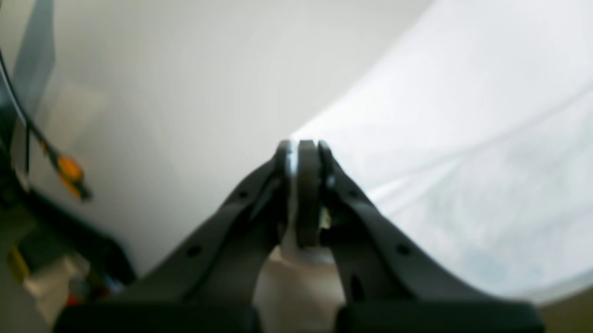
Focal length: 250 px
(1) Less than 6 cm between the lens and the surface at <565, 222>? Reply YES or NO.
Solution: NO
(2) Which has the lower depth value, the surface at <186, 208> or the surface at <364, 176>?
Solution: the surface at <364, 176>
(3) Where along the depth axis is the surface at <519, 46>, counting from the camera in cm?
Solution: 10.7 cm
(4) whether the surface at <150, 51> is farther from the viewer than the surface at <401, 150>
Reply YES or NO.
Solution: YES
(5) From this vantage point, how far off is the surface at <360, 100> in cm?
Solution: 15.3 cm
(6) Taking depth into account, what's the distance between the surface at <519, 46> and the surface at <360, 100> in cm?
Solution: 7.5 cm
